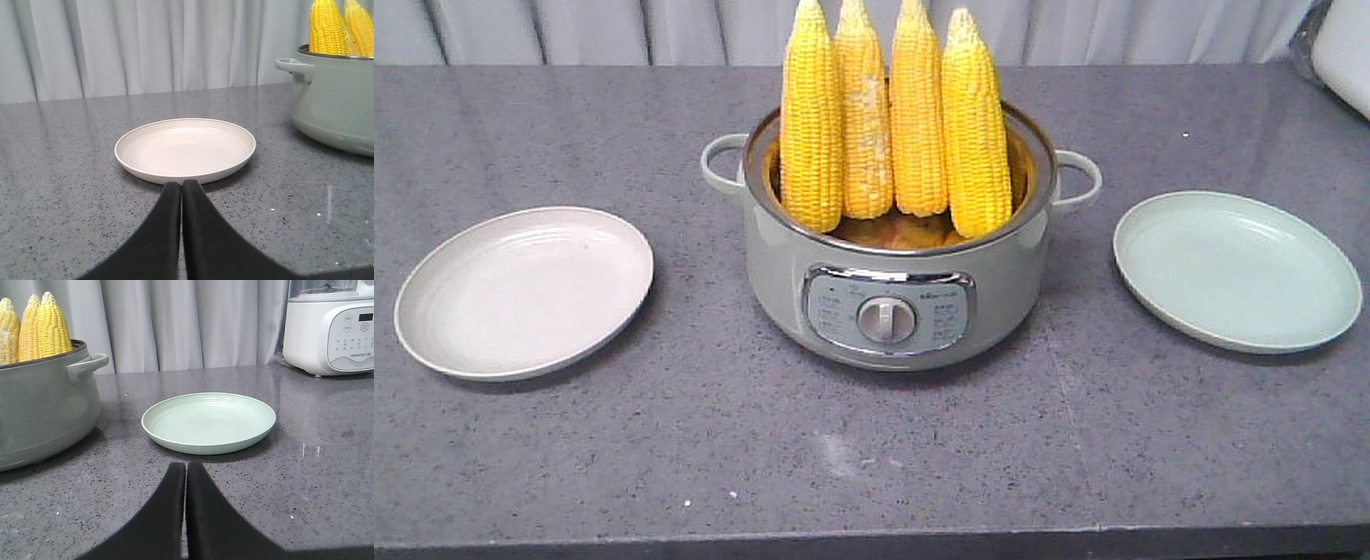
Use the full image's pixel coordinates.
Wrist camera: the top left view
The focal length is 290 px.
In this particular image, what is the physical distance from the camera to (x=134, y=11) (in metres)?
0.748

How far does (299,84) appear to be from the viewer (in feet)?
1.403

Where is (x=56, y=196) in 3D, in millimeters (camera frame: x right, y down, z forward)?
(-146, 81, 350)

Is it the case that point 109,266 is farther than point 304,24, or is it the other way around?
point 304,24

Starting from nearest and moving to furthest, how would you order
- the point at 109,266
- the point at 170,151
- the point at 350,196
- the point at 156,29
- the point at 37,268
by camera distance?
the point at 109,266
the point at 37,268
the point at 350,196
the point at 170,151
the point at 156,29

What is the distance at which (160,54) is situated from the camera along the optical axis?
2.584 feet

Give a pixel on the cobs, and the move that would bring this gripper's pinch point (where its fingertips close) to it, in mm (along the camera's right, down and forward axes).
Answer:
[339,27], offset (230, -177, 306)

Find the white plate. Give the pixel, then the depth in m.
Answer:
[185,147], 0.443 m

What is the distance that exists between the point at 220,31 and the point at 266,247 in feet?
2.107

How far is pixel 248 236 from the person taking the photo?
0.272 meters

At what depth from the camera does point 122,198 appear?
33.6 cm

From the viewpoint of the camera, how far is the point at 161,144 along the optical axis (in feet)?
1.487

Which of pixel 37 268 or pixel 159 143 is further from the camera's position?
pixel 159 143

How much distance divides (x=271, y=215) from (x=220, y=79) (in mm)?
584

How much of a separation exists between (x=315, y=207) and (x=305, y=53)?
0.725 feet

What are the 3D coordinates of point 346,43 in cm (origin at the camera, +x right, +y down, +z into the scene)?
(25.5, -13.1, 45.2)

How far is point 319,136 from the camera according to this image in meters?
0.407

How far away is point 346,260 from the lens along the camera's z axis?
0.238m
